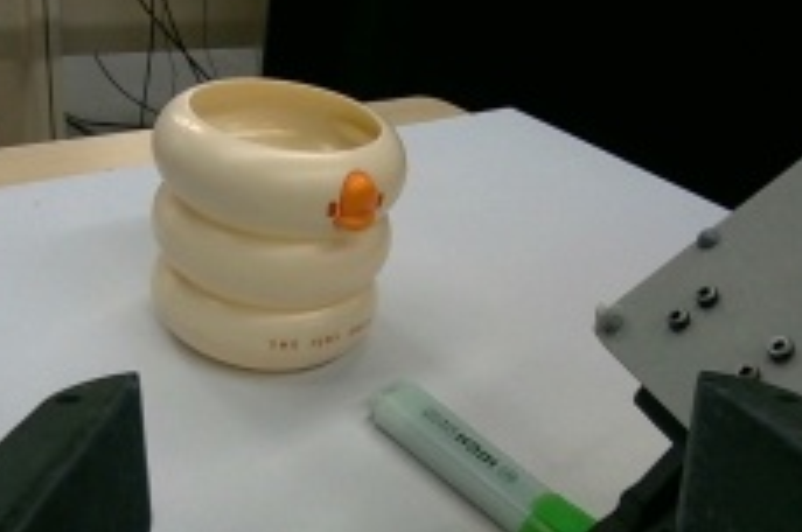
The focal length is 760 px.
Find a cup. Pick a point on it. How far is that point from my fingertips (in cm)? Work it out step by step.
Where the fingertips would meet: pixel (421, 414), depth ≈ 11.4 cm
Cup: pixel (274, 222), depth ≈ 27.9 cm
Forward = object depth - fingertip depth = 27.9 - 11.4 = 16.5 cm
Right of the fingertips ≈ -4.0 cm
Down from the fingertips ≈ -6.0 cm
Distance = √(forward² + right² + down²) = √(16.5² + (-4.0)² + (-6.0)²) = 18.0 cm
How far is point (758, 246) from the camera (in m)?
0.148
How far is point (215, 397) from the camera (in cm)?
31.3
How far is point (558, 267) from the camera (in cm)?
46.2
